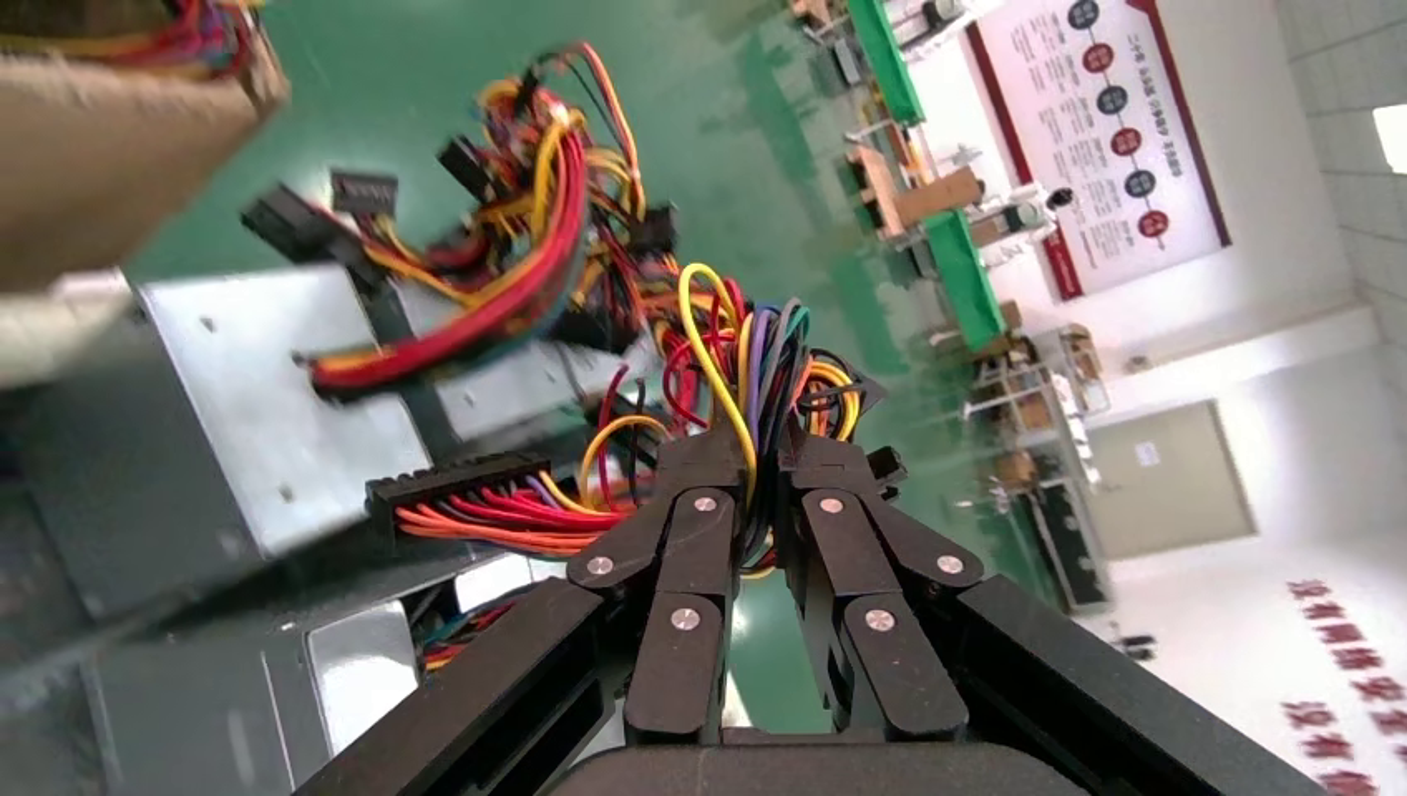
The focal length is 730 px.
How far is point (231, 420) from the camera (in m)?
0.206
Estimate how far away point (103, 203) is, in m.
0.264
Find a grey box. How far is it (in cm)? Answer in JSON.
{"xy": [198, 468], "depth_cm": 20.7}
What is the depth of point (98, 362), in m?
0.221
